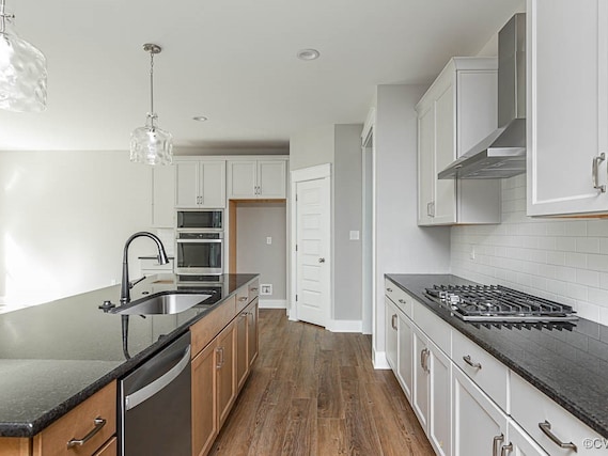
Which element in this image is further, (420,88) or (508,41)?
(420,88)

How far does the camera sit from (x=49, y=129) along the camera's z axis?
531cm

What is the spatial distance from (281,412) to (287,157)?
13.2 feet

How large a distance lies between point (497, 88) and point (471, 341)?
1743mm

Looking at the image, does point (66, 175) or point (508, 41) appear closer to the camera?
point (508, 41)

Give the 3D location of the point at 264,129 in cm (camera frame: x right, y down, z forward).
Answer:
(-56, -138, 532)

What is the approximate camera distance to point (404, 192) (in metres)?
3.52

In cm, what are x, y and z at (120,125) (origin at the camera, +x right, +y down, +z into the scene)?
(-248, -138, 512)

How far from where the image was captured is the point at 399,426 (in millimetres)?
2490

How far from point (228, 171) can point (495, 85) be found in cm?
428

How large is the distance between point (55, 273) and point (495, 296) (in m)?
7.04

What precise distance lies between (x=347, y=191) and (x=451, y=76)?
2452 mm

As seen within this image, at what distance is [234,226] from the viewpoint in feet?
20.8

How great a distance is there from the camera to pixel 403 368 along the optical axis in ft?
8.90

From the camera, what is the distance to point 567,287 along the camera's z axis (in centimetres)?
188

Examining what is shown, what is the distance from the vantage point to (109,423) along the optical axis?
108 centimetres

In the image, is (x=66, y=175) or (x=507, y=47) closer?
(x=507, y=47)

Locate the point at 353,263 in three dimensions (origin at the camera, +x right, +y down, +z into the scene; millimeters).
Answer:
(633, 454, 4859)

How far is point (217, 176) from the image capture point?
5.97m

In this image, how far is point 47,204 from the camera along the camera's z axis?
6.60 m

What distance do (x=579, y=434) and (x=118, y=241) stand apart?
6866mm

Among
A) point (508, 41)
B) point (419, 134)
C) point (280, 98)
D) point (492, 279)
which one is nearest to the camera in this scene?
point (508, 41)

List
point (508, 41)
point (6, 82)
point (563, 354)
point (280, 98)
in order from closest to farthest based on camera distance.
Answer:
point (563, 354), point (6, 82), point (508, 41), point (280, 98)
